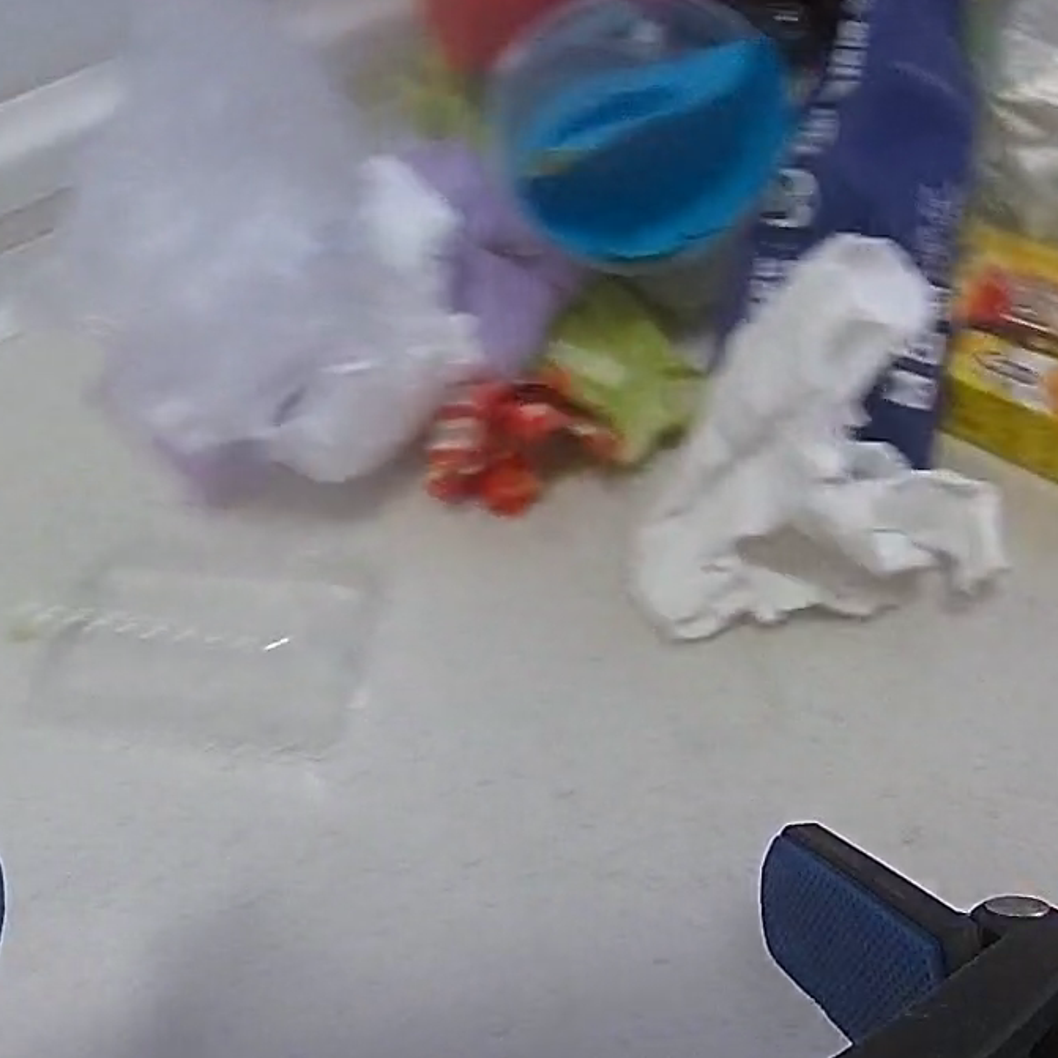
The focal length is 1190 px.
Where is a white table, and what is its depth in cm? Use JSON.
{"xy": [696, 757], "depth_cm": 22.4}
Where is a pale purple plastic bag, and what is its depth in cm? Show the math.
Pixel: (257, 271)
Opposite edges: (109, 113), (401, 448)
Size in the image = √((401 − 109)² + (448 − 113)²) = 444 px
Physical size ≈ 9.8 cm
Distance from the camera = focal length × physical size ÷ size in the image = 1190 × 9.8 ÷ 444 = 26.3 cm
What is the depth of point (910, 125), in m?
0.246
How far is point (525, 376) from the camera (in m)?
0.286
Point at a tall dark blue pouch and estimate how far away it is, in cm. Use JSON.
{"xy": [888, 95], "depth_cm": 24.6}
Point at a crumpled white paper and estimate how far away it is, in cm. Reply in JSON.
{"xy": [815, 443], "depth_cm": 22.2}
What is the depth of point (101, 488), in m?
0.294
